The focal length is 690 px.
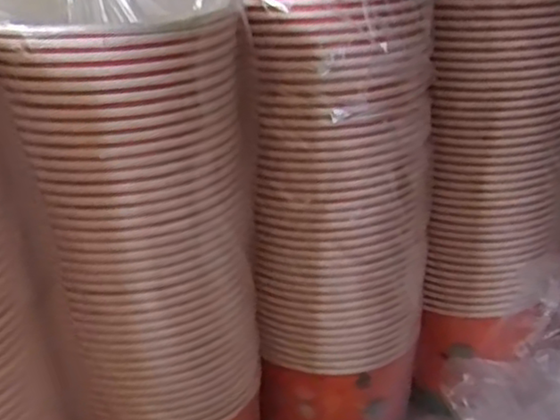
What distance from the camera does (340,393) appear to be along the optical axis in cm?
58.9

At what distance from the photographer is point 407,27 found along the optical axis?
468 millimetres

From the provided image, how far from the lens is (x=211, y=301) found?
478 millimetres

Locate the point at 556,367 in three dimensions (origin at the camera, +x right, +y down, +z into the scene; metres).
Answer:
(0.250, 0.143, 0.615)

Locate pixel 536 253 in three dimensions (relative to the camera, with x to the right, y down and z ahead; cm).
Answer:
(23.0, 3.9, 61.4)

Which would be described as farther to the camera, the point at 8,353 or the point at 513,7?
the point at 513,7

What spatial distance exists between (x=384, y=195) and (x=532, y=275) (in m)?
0.20

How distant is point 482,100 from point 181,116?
26.9 centimetres

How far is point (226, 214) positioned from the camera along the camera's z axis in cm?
47.6

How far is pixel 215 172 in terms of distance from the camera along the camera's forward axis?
453 mm

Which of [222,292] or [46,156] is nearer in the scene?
[46,156]

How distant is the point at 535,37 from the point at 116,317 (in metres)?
0.38

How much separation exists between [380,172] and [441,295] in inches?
7.49

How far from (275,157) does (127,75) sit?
13.4 cm

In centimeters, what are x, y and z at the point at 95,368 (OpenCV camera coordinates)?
(-12.8, 11.1, 47.6)

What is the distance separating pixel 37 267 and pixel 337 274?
21.8 centimetres

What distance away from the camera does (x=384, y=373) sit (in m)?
0.60

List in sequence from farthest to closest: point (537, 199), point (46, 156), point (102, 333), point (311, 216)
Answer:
point (537, 199) → point (311, 216) → point (102, 333) → point (46, 156)

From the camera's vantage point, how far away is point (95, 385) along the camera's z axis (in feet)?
1.58

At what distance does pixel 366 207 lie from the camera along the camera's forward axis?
51.2 cm

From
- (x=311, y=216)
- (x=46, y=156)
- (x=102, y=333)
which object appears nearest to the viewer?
(x=46, y=156)

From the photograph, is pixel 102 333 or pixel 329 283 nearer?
pixel 102 333

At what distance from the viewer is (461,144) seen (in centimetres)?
58.5
